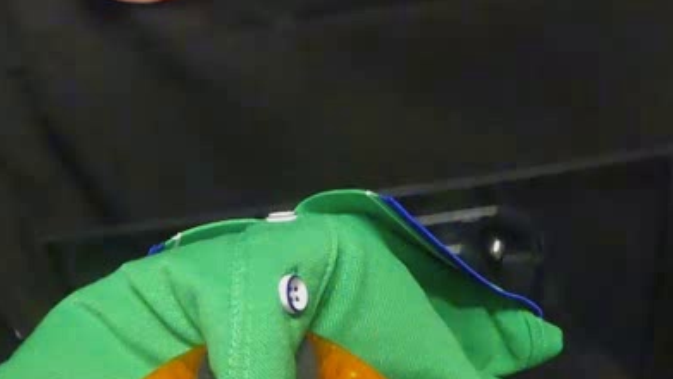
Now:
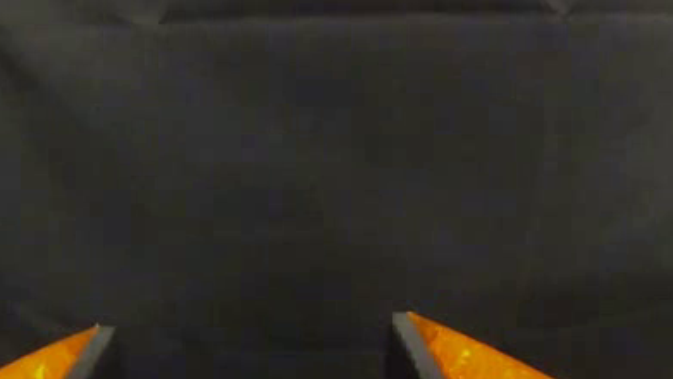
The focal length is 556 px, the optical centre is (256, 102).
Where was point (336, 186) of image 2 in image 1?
[450, 130]
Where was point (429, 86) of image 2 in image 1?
[505, 45]
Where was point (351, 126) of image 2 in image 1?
[454, 82]
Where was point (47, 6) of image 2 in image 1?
[202, 20]
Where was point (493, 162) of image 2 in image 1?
[563, 98]
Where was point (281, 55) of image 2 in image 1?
[394, 36]
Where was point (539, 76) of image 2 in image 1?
[585, 27]
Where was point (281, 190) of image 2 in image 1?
[409, 138]
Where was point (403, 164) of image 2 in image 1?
[497, 107]
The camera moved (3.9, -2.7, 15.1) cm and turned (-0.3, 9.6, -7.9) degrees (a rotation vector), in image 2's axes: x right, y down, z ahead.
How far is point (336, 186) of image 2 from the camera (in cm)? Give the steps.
In image 1: (450, 130)
Lens distortion: too large to triangulate
Estimated depth ≈ 46.2 cm
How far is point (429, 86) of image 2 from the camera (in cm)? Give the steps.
In image 1: (505, 45)
Lens distortion: too large to triangulate
Estimated depth ≈ 43.0 cm
